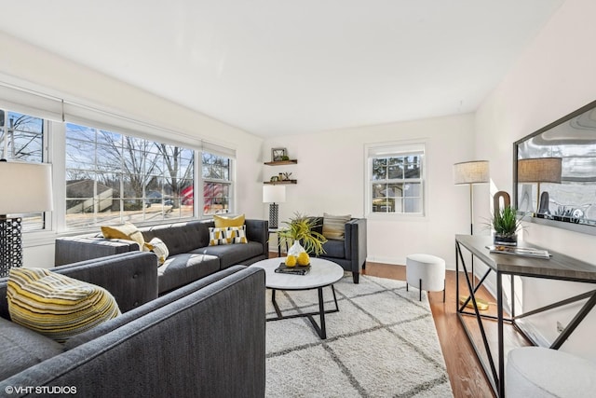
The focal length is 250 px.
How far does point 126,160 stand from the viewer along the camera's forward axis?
303 centimetres

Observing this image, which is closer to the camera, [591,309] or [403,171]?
[591,309]

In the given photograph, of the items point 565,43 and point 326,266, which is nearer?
point 565,43

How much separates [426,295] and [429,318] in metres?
0.55

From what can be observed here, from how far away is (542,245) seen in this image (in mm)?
1875

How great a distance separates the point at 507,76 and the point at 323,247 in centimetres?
271

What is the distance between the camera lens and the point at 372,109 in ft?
11.7

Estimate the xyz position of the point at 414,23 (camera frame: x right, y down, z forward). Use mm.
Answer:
(842, -1261, 1836)

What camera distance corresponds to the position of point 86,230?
2.55m

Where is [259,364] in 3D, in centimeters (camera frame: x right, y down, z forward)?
(-17, 75, 115)

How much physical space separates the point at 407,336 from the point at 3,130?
365cm

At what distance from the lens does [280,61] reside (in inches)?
91.4

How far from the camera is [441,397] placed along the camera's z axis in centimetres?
138

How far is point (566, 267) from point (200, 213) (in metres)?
3.89

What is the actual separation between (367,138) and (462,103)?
4.65ft

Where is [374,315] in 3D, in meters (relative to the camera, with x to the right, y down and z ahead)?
(0.70, 1.06, 2.33)

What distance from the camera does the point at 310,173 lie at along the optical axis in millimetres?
4832

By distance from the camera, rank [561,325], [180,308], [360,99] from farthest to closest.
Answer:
[360,99]
[561,325]
[180,308]

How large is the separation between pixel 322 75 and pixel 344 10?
904 millimetres

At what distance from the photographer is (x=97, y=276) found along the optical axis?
137cm

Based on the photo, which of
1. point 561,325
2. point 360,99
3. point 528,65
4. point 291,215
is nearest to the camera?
point 561,325

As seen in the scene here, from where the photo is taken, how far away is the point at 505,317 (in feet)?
7.68

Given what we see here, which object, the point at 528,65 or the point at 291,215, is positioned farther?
the point at 291,215
